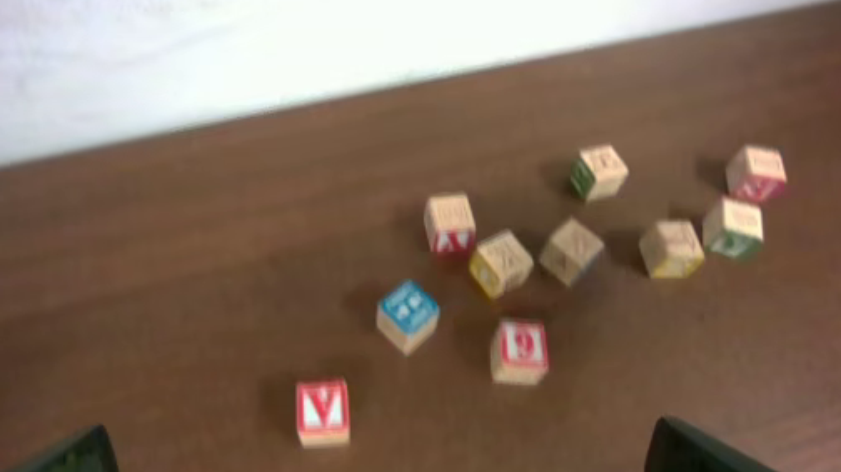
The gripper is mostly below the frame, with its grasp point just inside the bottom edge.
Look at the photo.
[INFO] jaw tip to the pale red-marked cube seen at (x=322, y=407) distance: 23.6 centimetres
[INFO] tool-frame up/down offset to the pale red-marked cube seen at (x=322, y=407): 14.8 centimetres down
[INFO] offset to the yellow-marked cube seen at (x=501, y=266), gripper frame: 8.2 centimetres right, 9.9 centimetres down, 27.0 centimetres forward
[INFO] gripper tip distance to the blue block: 26.6 centimetres
